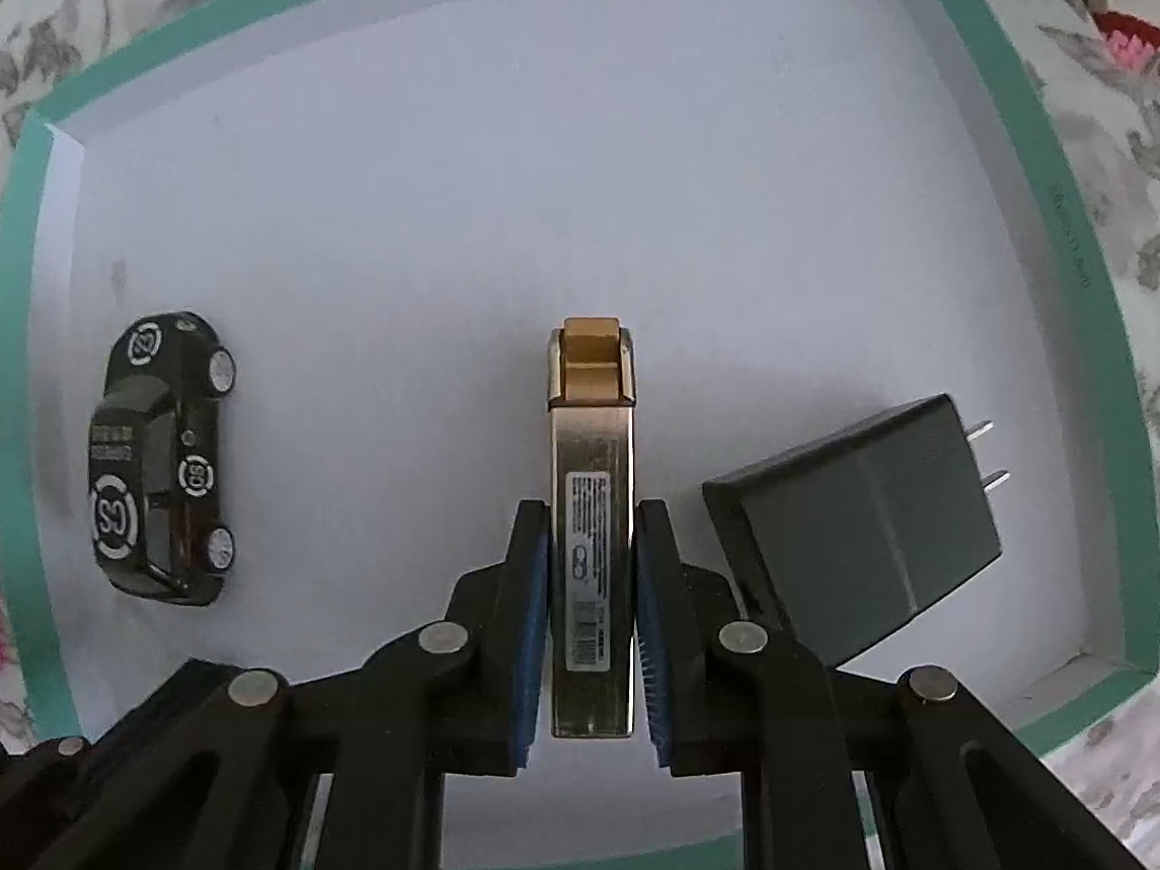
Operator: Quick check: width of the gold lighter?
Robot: 1.4cm
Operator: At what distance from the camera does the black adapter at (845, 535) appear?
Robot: 10.1cm
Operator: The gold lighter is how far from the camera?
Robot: 11.8cm
